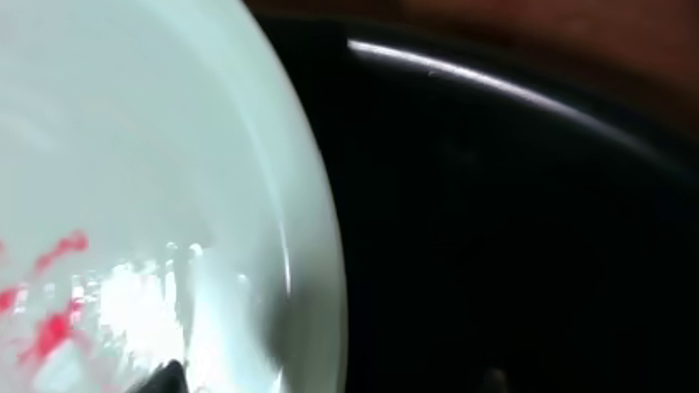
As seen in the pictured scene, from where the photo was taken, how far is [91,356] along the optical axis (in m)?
0.12

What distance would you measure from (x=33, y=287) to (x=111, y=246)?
0.073 ft

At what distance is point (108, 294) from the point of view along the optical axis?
113 mm

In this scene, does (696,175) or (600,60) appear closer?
(696,175)

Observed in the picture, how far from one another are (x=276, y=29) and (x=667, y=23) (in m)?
0.08

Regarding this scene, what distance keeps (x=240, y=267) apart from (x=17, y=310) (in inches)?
2.17

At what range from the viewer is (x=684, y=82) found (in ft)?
0.38

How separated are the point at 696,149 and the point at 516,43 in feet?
0.14

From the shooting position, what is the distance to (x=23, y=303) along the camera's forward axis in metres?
0.12

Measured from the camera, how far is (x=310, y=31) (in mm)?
112

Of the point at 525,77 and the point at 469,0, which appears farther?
the point at 469,0

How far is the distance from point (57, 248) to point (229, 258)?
4.0cm

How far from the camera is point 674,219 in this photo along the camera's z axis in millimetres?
99

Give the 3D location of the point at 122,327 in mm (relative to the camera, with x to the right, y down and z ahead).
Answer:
(-48, 27, 113)

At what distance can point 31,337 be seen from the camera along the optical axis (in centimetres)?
11.8

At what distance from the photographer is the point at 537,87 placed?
0.10 meters

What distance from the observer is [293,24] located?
0.11 m

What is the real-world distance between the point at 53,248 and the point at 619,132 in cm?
11.4

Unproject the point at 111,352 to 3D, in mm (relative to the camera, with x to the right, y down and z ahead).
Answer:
(-51, 33, 114)

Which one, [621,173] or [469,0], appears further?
[469,0]

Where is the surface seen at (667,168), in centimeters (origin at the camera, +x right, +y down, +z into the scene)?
(5.4, -0.5, 9.7)
